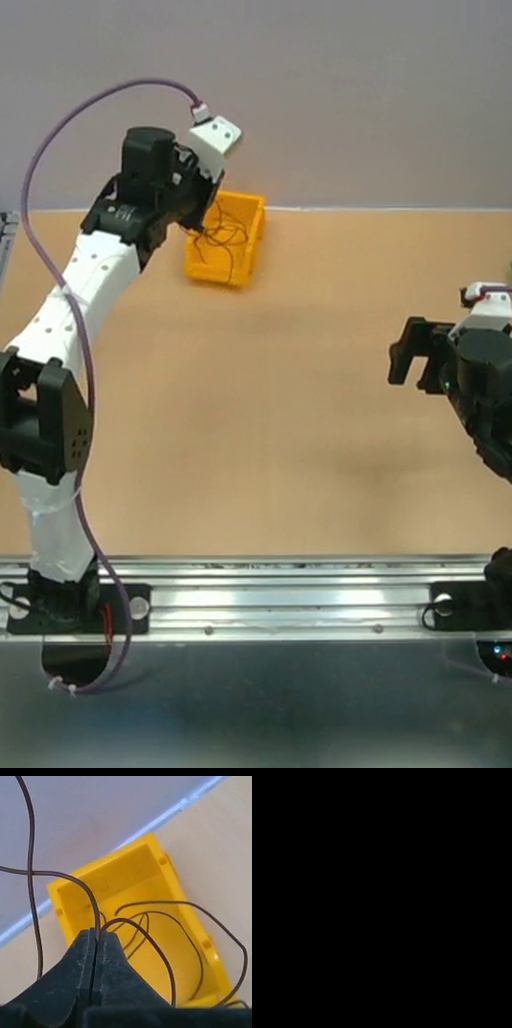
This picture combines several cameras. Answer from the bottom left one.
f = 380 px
Q1. If I'm looking through this camera, how far away is the yellow bin located at (130, 877), in cm? Format: JSON
A1. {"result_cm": 40.4}

Q2. Depth estimate for the point at (74, 996), please. [cm] Format: JSON
A2. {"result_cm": 8.1}

Q3. Checking: how far is the point at (61, 947) from my camera right now, in cm? Format: JSON
A3. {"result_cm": 43.0}

Q4. The point at (102, 988) and the point at (243, 998): which of them is farther from the lens? Format: JSON
A4. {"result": "point at (243, 998)"}

Q5. How far apart are the yellow bin located at (130, 877) and the point at (61, 947) in real space, point to point, in cm? Format: JSON
A5. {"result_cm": 11.4}

Q6. Now find how far the point at (74, 996) is from the point at (198, 820). [cm] Format: JSON
A6. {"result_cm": 38.5}

Q7. camera to the point at (16, 963) distance pls
[cm] Format: JSON
A7. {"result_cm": 43.8}

Q8. Looking at this photo, what's the depth of the point at (198, 820), in cm? Format: JSON
A8. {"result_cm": 43.6}

